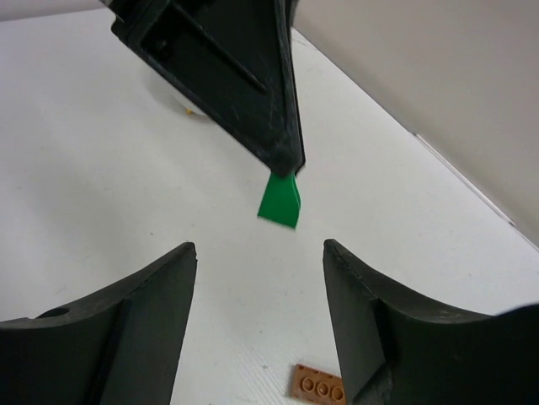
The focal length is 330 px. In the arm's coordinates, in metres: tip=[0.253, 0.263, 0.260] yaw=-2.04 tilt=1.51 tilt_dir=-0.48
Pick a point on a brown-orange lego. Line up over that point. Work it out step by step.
Brown-orange lego: pixel (313, 386)
Where the gripper would land: (213, 358)
Offset right in the picture ≈ 0.103 m
Offset up in the picture ≈ -0.023 m
Picture right, in the arm's axes = (cos(yaw), sin(yaw)) = (cos(-2.04), sin(-2.04)) = (-0.452, -0.892)
Picture up, in the arm's axes = (-sin(yaw), cos(yaw)) = (0.892, -0.452)
Move = offset right × picture right + offset up × picture up = 0.103 × (-0.452, -0.892) + (-0.023) × (0.892, -0.452) = (-0.067, -0.081) m
New position = tip + move = (0.253, 0.263) + (-0.067, -0.081) = (0.186, 0.182) m
Distance to move = √((-0.067)² + (-0.081)²) = 0.105 m
Lined up to begin with (within 0.02 m)? 0.105 ≥ 0.02, so no
